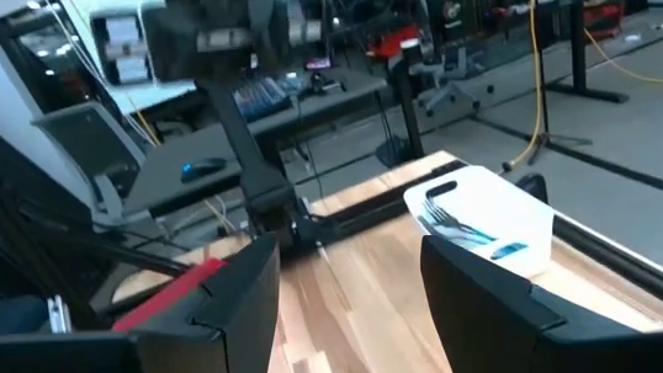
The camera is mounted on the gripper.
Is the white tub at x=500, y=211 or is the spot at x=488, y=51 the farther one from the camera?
The spot at x=488, y=51
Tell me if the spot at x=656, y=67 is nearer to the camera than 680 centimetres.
Yes
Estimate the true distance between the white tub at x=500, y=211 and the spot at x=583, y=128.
Roughly 252.1 centimetres
